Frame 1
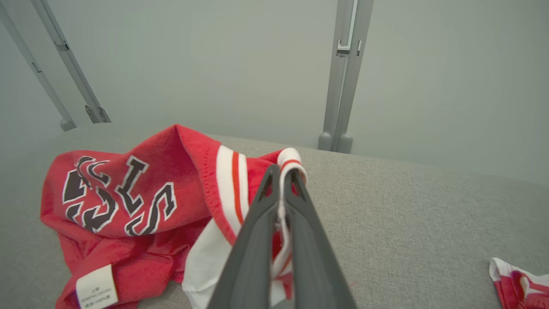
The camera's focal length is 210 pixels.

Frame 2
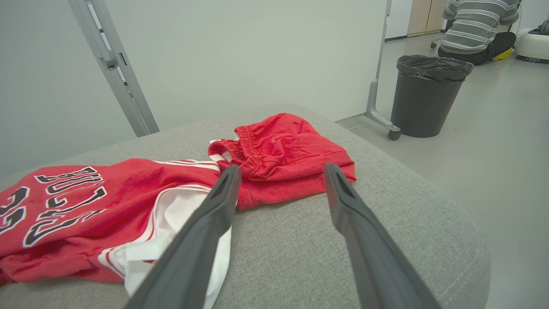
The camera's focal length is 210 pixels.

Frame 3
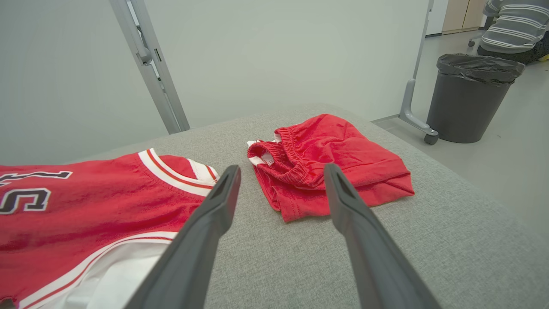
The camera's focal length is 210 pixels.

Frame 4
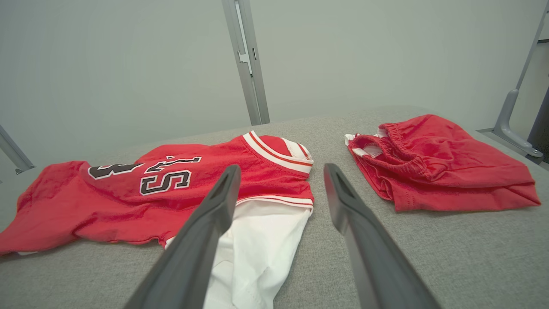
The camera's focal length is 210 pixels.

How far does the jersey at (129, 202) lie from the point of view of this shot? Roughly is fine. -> 276 mm
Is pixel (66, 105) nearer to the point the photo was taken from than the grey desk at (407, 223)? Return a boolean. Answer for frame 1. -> false
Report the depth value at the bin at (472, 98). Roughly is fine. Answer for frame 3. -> 807 mm
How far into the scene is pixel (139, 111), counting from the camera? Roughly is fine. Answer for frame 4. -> 762 mm
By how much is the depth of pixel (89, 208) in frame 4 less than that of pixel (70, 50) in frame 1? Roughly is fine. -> 491 mm
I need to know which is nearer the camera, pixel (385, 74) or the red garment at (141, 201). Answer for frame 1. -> the red garment at (141, 201)
